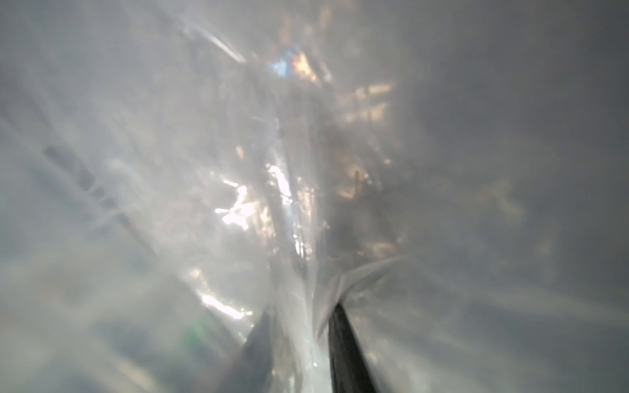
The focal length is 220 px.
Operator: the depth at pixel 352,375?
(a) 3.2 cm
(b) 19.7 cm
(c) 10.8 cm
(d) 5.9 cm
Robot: d
